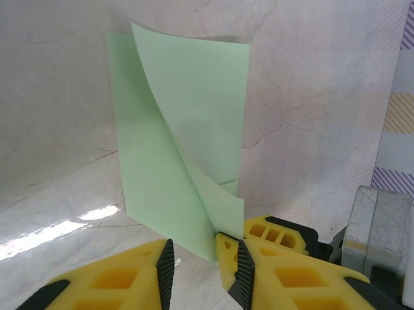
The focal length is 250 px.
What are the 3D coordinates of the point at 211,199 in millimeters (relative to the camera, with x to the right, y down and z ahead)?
(6, 31, 178)

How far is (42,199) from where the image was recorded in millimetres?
109

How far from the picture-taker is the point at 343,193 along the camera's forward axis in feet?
1.409

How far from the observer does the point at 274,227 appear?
0.188 metres

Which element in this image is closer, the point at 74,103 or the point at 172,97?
the point at 74,103

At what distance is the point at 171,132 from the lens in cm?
14.9

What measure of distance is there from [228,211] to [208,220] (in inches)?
0.86

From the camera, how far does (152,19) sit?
0.125m

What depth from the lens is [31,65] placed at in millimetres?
96

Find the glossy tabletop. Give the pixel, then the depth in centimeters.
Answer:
[61,230], 11.8 centimeters

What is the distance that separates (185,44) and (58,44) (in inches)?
2.63

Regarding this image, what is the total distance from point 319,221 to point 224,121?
280 mm

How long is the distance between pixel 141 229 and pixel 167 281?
7.3cm

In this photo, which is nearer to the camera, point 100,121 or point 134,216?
point 100,121

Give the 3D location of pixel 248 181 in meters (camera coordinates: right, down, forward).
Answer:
(0.039, 0.022, 0.218)

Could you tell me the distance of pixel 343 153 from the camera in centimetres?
38.1

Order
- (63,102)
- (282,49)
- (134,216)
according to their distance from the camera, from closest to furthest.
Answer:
(63,102) → (134,216) → (282,49)

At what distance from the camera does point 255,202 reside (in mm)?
234
